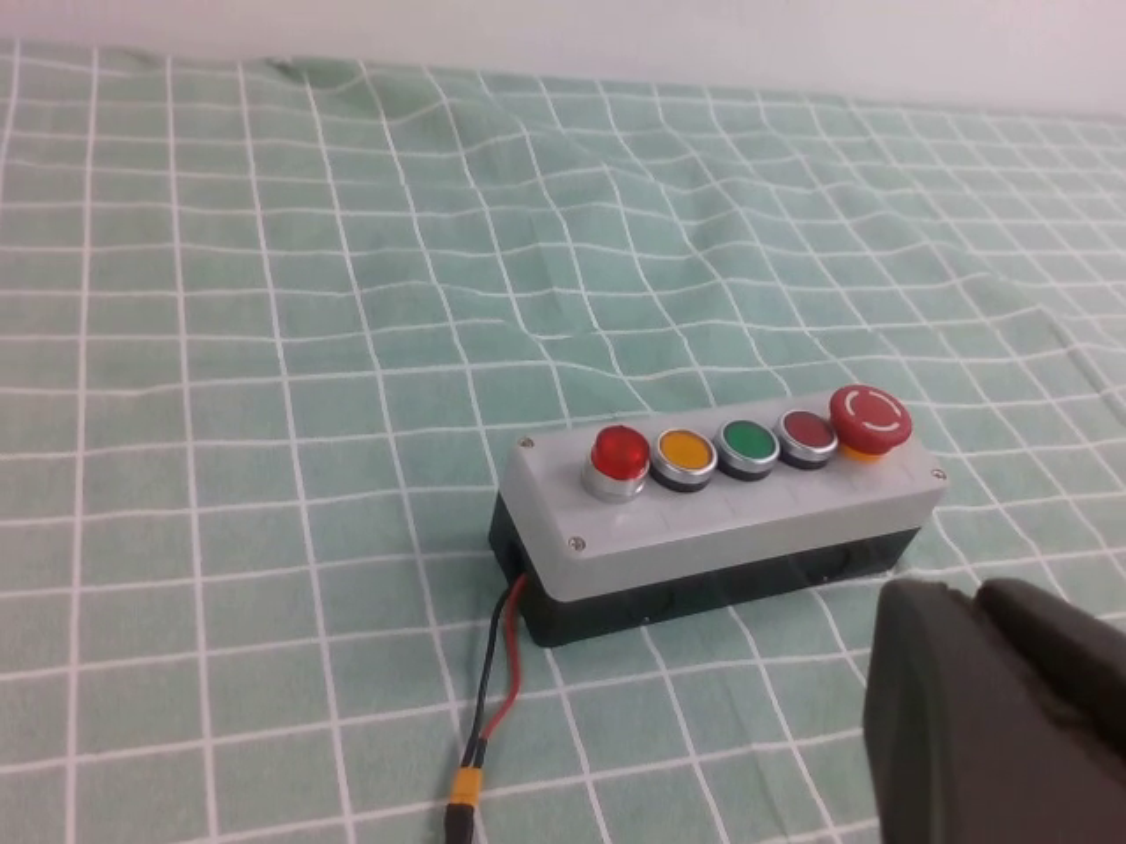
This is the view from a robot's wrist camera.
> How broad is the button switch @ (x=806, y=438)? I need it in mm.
27 millimetres.
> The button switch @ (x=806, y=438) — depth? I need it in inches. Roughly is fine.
19 inches.
